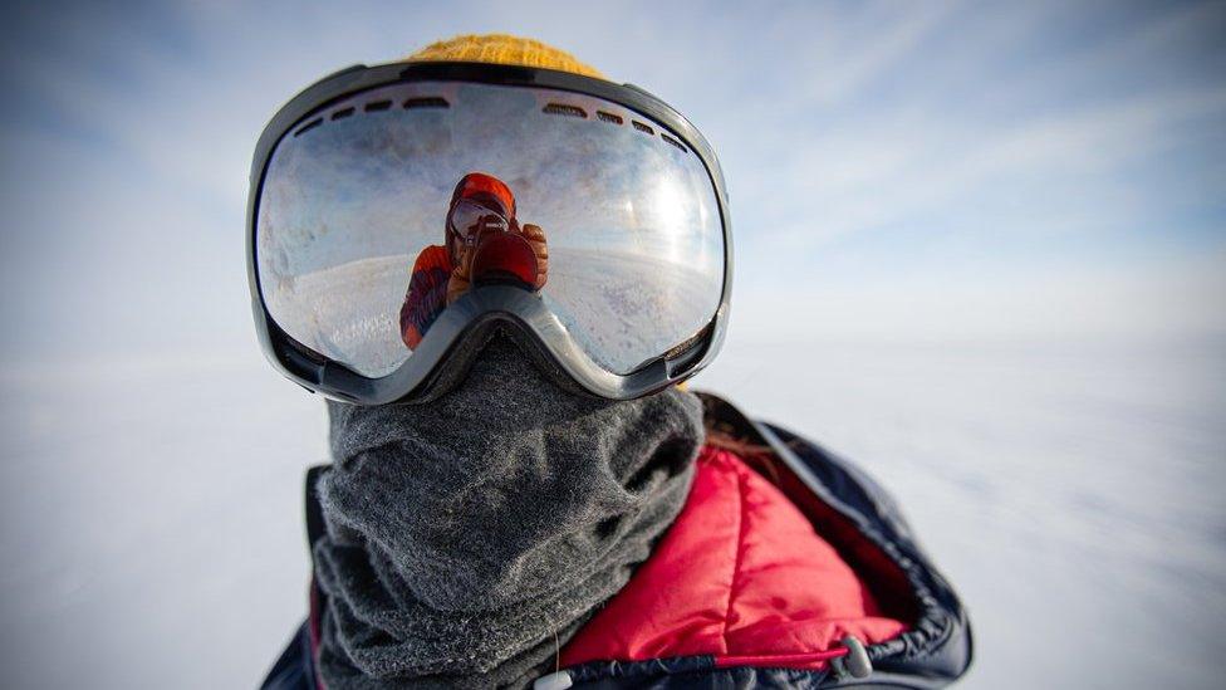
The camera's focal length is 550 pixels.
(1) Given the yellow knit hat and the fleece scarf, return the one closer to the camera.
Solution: the fleece scarf
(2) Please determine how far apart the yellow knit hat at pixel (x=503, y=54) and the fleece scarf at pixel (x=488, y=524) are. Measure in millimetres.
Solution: about 190 millimetres
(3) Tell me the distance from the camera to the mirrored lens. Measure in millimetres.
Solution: about 209 millimetres
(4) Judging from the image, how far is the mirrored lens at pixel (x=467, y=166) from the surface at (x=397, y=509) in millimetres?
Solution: about 127 millimetres
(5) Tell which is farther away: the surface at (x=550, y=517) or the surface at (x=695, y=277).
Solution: the surface at (x=695, y=277)
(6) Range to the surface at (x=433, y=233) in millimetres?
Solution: about 209 millimetres
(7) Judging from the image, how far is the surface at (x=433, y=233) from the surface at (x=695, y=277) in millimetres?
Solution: about 104 millimetres
